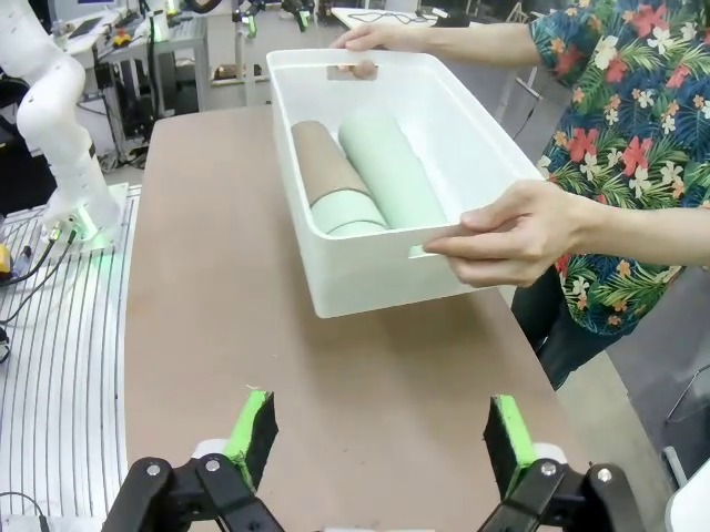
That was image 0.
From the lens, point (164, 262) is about 24.3 in away.
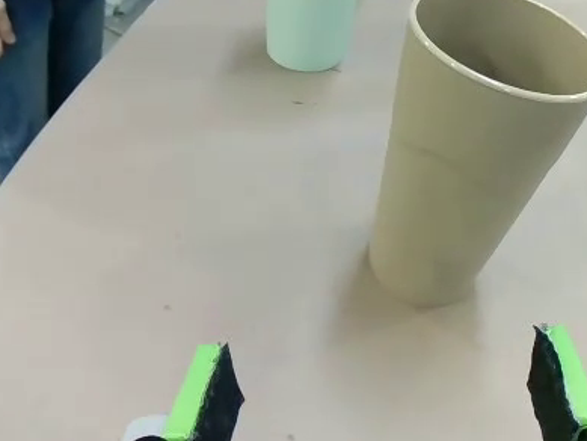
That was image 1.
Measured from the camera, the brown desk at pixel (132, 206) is 13.3 in away.
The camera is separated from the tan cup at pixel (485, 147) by 7.7 in.
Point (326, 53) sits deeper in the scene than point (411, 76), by 9.0 in.
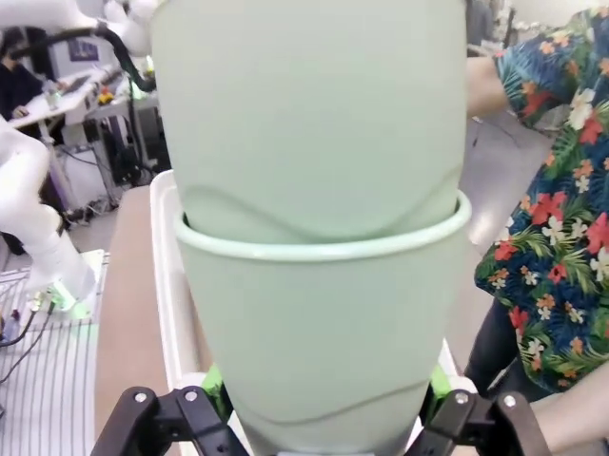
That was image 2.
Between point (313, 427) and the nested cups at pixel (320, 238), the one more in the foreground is the nested cups at pixel (320, 238).
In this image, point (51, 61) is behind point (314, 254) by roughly 90.8 in.
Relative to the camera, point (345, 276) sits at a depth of 2.4 in.
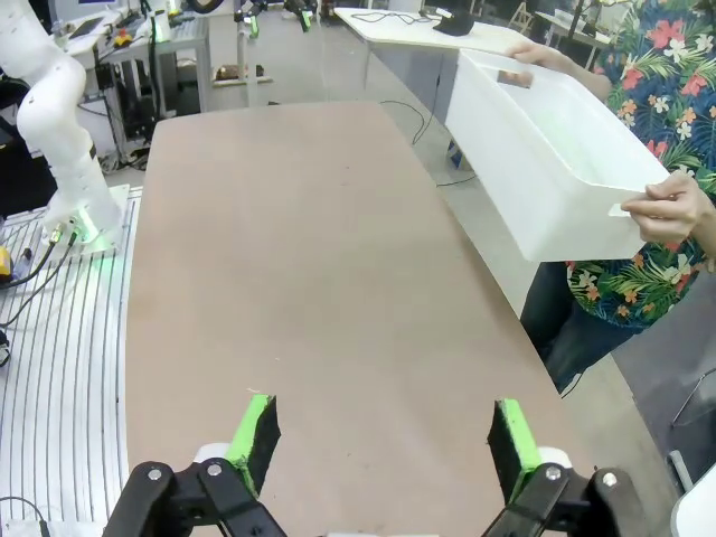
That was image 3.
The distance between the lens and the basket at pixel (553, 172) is 15.5 in.
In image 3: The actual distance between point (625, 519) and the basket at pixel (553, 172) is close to 15.9 in.
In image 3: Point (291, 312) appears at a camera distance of 23.1 in.
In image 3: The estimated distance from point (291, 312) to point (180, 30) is 89.1 in.
